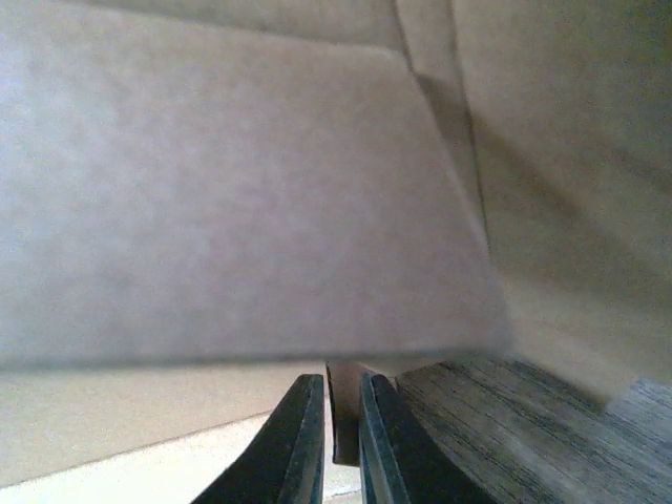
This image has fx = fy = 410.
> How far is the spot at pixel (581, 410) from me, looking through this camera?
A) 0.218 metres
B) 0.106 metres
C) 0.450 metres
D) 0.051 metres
B
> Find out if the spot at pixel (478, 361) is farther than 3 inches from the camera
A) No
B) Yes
B
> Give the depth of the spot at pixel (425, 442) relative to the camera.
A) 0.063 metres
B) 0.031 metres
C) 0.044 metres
A
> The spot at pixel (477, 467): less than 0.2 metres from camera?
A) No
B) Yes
B
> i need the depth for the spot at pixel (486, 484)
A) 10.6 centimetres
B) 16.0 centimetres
A
